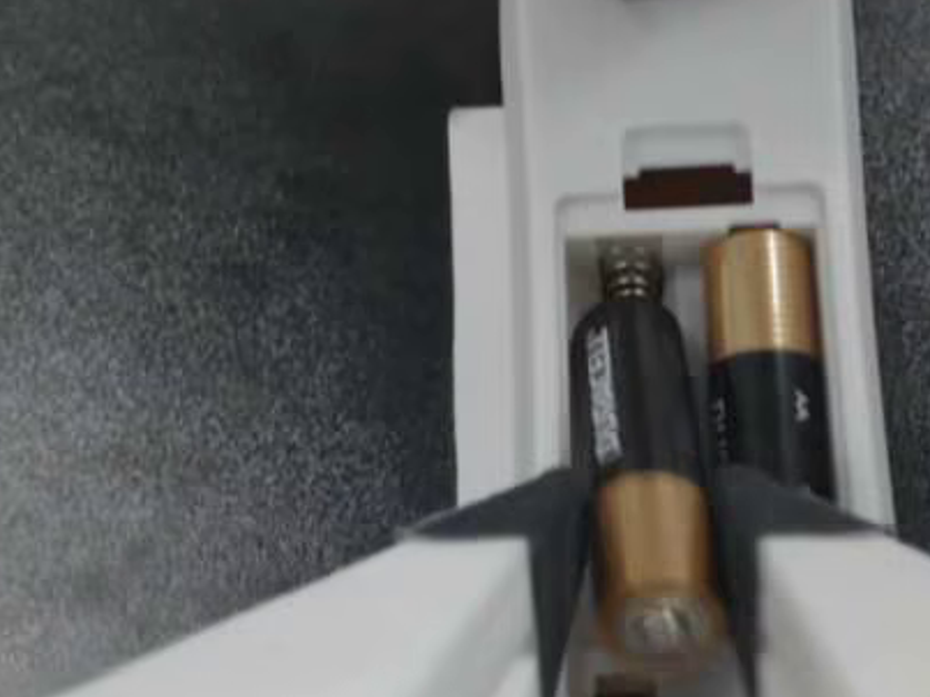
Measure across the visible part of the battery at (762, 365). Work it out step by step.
True span ≈ 1.3 cm
Edge pixels: (709, 370), (822, 361)
Apparent span = sqrt((822 - 709)^2 + (370 - 361)^2) = 113 px
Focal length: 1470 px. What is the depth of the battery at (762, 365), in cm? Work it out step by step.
Depth = focal length * true span / apparent span = 1470 * 1.3 / 113 = 16.9 cm
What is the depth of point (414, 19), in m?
0.213
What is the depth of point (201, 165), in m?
0.207
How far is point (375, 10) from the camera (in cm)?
21.4
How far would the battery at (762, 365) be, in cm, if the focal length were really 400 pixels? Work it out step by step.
Depth = focal length * true span / apparent span = 400 * 1.3 / 113 = 4.6 cm
